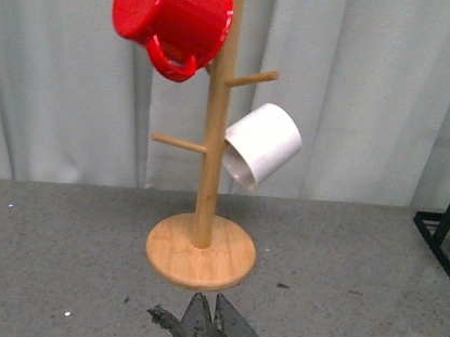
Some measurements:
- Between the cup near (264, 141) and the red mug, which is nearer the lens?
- The red mug.
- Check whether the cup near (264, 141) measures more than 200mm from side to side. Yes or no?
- No.
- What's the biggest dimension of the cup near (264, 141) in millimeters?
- 91mm.
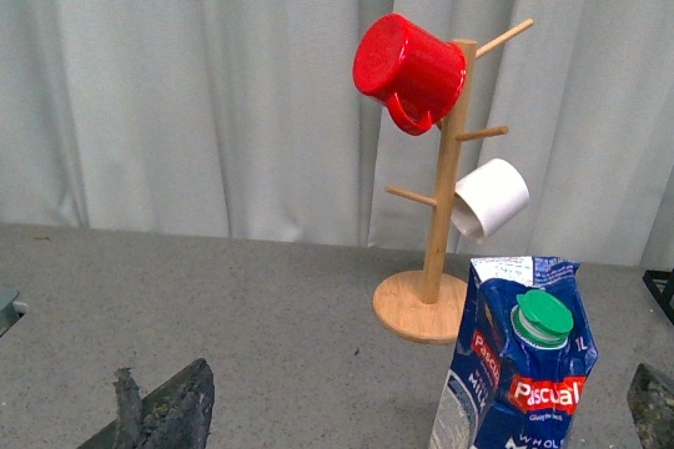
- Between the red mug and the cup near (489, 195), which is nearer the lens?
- The red mug.
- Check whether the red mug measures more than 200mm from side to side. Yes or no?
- No.
